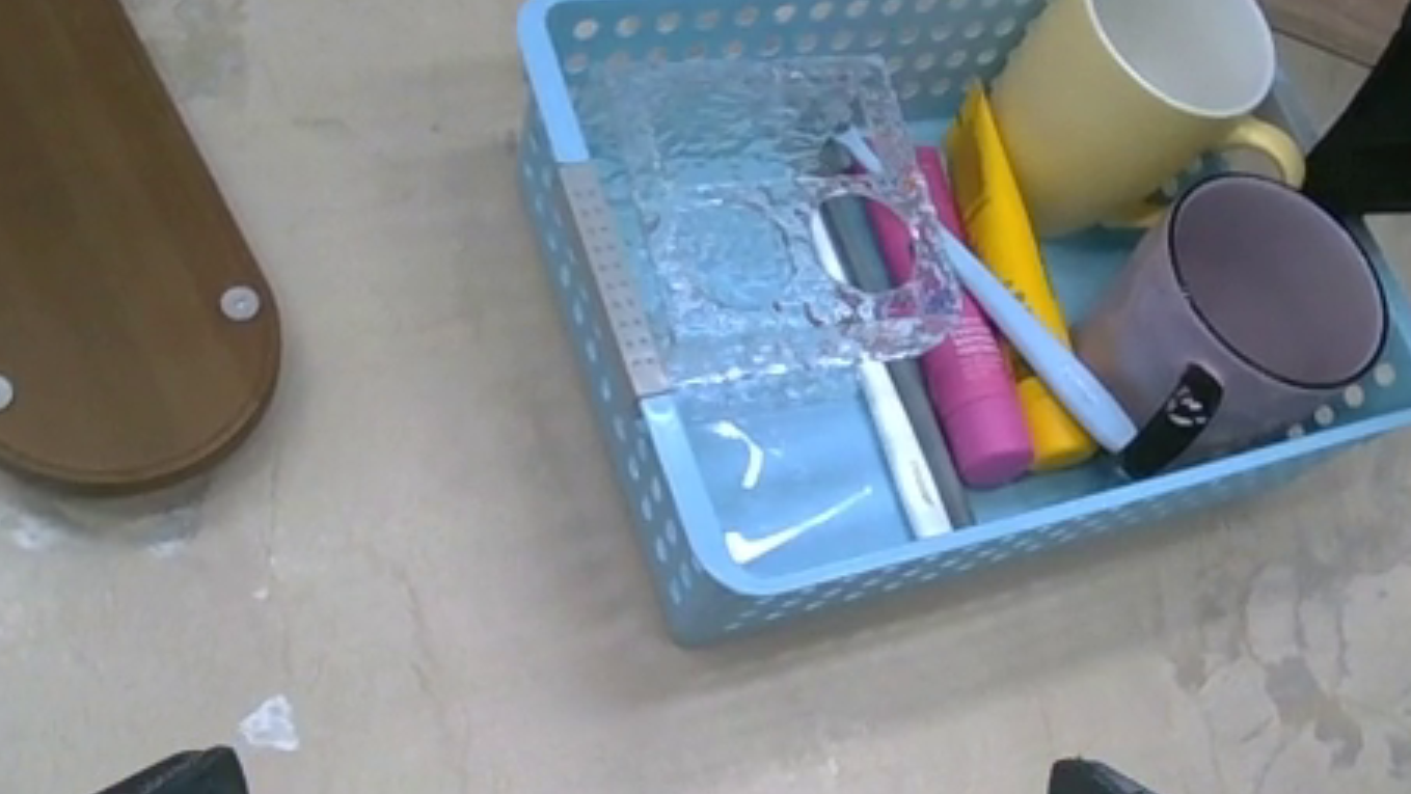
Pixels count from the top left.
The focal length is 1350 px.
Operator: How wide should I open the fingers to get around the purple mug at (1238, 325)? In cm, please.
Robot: 10.3cm
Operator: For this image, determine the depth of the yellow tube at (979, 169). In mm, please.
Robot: 513mm
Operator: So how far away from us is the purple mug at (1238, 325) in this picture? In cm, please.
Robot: 47.9cm
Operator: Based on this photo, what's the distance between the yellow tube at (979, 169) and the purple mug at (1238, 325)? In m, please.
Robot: 0.113m
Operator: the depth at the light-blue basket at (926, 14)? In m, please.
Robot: 0.496m
